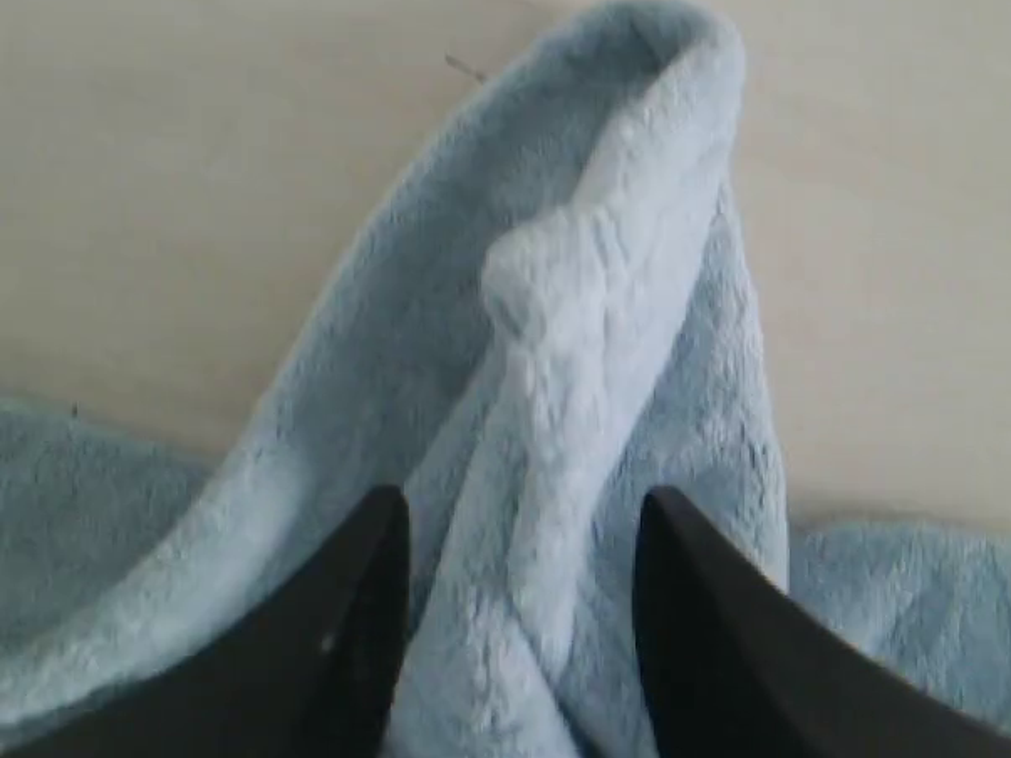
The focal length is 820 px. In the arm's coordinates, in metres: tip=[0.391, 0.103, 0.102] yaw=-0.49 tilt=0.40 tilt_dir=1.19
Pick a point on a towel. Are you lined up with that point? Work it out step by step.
Towel: pixel (475, 339)
Spot straight below the gripper: (536, 499)
Offset right in the picture ≈ -0.017 m
Offset up in the picture ≈ 0.033 m
Picture right, in the arm's axes = (cos(yaw), sin(yaw)) = (cos(-0.49), sin(-0.49)) = (0.882, -0.471)
Picture up, in the arm's axes = (-sin(yaw), cos(yaw)) = (0.471, 0.882)
Move = offset right * picture right + offset up * picture up = -0.017 * (0.882, -0.471) + 0.033 * (0.471, 0.882) = (0.001, 0.037) m
Goal = tip + move = (0.391, 0.103) + (0.001, 0.037) = (0.392, 0.140) m
Distance to move = sqrt(0.001^2 + 0.037^2) = 0.037 m
Lined up (within 0.02 m)? 0.037 >= 0.02, so no
